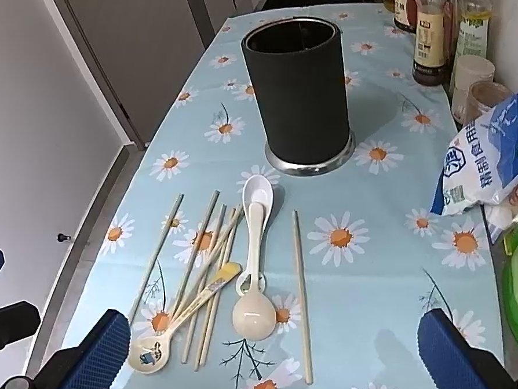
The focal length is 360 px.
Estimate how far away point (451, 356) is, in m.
0.086
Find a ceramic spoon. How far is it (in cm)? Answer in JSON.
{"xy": [150, 352], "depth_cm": 33.1}
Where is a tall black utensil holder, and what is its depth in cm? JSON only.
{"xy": [295, 67], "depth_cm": 32.9}
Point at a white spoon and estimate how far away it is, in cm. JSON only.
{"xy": [253, 313], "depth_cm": 32.4}
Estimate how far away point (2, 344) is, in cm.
12.5
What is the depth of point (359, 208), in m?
0.391
